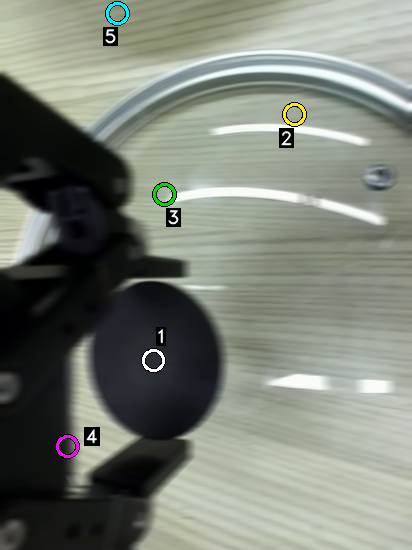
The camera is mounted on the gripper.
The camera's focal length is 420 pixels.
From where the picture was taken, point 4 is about 9.2 centimetres away.
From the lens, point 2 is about 20.2 centimetres away.
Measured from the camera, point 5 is 25.3 centimetres away.
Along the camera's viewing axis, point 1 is 15.1 centimetres out.
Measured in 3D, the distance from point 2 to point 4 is 17.5 centimetres.
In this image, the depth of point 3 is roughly 23.3 centimetres.
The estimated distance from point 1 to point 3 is 11.1 centimetres.
